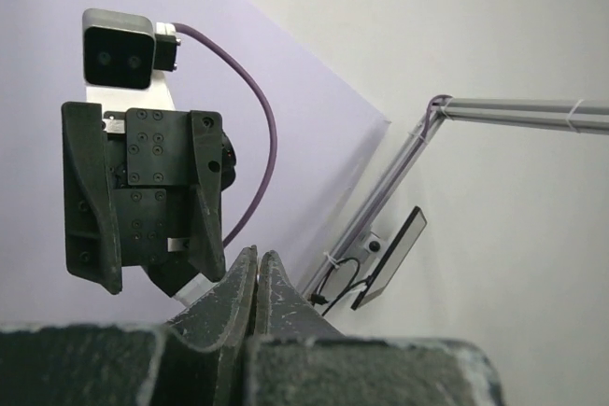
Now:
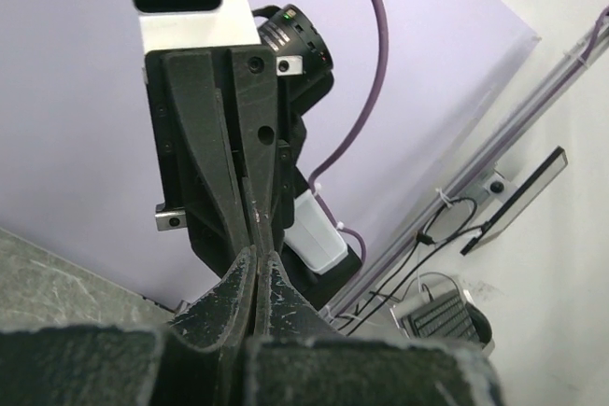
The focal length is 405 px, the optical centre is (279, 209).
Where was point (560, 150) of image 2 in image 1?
[418, 209]
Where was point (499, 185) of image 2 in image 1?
[376, 244]
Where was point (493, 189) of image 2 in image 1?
[372, 248]
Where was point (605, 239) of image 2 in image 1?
[466, 285]
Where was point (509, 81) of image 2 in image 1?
[372, 156]
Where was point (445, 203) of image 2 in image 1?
[332, 265]
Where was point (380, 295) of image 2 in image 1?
hidden
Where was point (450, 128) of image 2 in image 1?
[330, 197]
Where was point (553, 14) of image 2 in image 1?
[397, 103]
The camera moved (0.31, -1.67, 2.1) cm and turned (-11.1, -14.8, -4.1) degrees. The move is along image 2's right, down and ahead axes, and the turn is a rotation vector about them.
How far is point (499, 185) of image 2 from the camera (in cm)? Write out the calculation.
Match in image 1: (376, 244)
Lens distortion: small
With the camera's turn undone = (376, 244) rotated by (11.1, 14.8, 4.1) degrees = (497, 176)
Parallax in y = 176 - 185 = -9 px, too small to triangulate
Estimated depth ≈ 72.3 cm
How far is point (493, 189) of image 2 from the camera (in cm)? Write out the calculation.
Match in image 1: (372, 248)
Lens distortion: small
With the camera's turn undone = (372, 248) rotated by (11.1, 14.8, 4.1) degrees = (491, 180)
Parallax in y = 180 - 189 = -9 px, too small to triangulate
Estimated depth ≈ 72.7 cm
